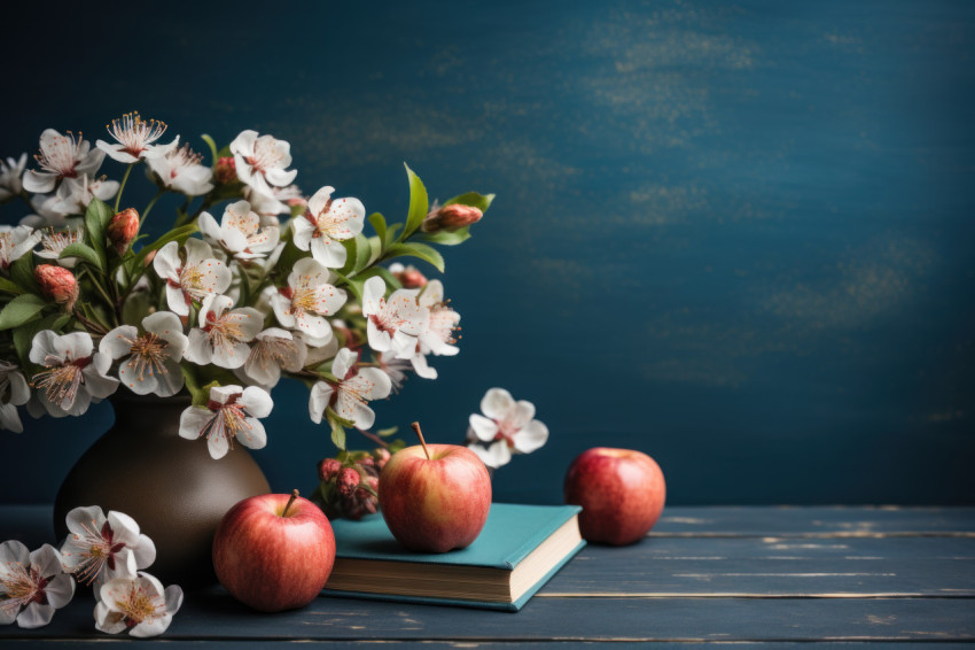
### Before I do anything, I need to know how wide the red apple at (435, 496) is. (in cm) Answer in JSON.
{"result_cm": 7.2}

### How wide should I open the fingers to get around the cluster of buds at (350, 485) in cm? Answer in JSON.
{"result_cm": 5.2}

### Give me the direct distance from the red apple at (435, 496) to the cluster of buds at (350, 485). (in cm) Answer in JSON.
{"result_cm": 10.9}

### Does a 11cm opening suffice to grasp the white cherry blossom at (104, 546) across its width? Answer in JSON.
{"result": true}

